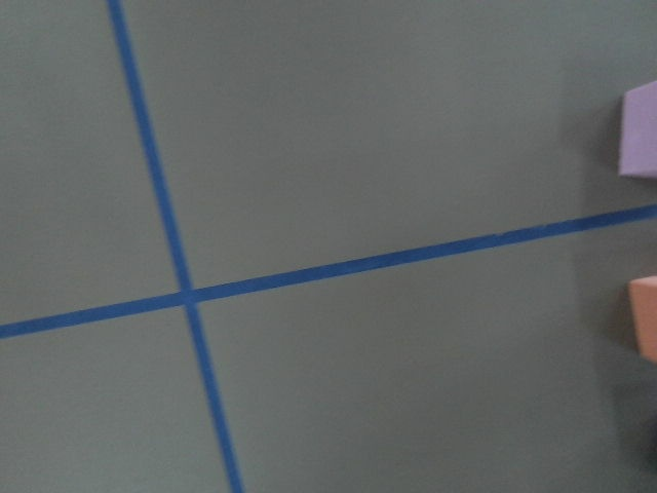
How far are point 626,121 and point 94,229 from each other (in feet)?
1.288

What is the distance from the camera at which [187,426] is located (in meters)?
0.360

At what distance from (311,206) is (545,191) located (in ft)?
0.564

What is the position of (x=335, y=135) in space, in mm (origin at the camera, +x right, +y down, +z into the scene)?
(4, -83, 345)

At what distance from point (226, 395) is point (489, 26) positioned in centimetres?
33.1

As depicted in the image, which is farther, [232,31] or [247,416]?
[247,416]

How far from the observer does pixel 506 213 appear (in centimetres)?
35.1

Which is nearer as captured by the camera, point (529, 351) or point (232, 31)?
point (232, 31)

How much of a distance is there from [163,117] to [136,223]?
3.10 inches

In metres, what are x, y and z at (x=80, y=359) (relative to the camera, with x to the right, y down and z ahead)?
(-0.185, 0.082, 0.355)

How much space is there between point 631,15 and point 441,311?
25.4 cm

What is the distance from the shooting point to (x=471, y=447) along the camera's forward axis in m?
0.365

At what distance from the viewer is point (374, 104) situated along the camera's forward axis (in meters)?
0.344

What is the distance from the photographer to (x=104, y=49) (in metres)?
0.337

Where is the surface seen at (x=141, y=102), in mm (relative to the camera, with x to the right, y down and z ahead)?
(-134, -105, 340)

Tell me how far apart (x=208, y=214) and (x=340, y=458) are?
8.23 inches

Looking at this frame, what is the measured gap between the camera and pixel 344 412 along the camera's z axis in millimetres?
361

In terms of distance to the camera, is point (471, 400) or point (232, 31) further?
point (471, 400)

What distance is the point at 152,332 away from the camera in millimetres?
354

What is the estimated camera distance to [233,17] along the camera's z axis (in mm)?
337

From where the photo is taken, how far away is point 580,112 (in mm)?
346
